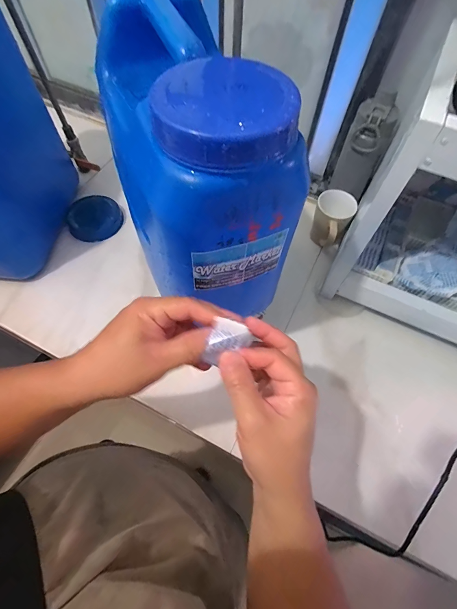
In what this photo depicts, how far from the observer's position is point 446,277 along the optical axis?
0.539 m

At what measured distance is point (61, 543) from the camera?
0.261m

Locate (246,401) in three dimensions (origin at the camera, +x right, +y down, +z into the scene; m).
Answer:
(0.015, 0.080, 0.251)

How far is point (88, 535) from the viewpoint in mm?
278

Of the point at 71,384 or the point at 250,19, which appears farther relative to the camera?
the point at 250,19

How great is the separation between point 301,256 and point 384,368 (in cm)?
27.7

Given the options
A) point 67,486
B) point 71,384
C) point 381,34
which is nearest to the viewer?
point 71,384

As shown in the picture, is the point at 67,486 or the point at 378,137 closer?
the point at 67,486

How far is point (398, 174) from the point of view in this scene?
14.83 inches

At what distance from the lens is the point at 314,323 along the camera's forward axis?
60.6 centimetres

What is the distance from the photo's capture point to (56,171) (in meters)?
0.692

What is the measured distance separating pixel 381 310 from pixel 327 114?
40.4cm

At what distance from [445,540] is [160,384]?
53.1 centimetres

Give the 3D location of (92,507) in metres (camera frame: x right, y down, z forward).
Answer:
(-0.134, 0.200, 0.303)

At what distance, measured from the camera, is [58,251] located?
665mm

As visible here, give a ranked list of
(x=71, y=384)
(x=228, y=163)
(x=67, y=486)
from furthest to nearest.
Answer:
(x=67, y=486) → (x=71, y=384) → (x=228, y=163)

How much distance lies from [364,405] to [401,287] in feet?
0.733

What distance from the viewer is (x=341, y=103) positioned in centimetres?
59.0

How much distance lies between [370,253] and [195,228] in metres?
0.444

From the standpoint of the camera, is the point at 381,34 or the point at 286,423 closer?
the point at 286,423

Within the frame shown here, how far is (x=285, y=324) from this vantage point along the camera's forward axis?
0.597 metres

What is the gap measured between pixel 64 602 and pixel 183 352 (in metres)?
0.193

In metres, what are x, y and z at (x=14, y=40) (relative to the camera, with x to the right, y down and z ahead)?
(-0.343, -0.424, 0.491)
